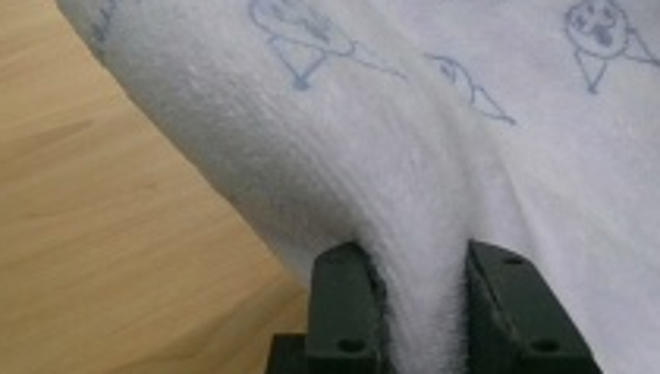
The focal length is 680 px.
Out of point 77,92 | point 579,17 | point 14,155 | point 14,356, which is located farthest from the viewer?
point 77,92

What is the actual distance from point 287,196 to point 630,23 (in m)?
0.127

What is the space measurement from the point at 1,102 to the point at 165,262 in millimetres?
152

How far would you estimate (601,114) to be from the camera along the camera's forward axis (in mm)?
171

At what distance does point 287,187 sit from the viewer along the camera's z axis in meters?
0.102

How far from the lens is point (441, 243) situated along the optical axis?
0.325 feet

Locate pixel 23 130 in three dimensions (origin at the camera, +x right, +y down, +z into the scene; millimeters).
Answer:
(-160, -29, 365)

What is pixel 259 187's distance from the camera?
10.7 centimetres

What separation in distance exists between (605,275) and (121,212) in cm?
24.3

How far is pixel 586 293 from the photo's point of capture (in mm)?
136

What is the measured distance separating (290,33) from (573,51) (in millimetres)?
96

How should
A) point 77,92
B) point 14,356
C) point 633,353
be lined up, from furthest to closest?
point 77,92 → point 14,356 → point 633,353

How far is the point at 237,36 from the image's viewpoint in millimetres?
106

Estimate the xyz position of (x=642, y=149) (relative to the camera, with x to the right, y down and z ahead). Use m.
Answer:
(0.078, -0.009, 0.170)

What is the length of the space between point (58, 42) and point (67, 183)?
13.0 centimetres

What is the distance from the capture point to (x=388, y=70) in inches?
4.72

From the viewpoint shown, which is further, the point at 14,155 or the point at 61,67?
the point at 61,67

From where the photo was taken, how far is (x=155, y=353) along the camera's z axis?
10.63 inches

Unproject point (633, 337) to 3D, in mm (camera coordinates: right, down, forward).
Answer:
(61, 30, 134)

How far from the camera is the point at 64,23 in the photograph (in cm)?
44.5

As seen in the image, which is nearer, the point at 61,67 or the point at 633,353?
the point at 633,353

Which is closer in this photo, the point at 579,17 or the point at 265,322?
the point at 579,17

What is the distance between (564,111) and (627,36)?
0.112 ft
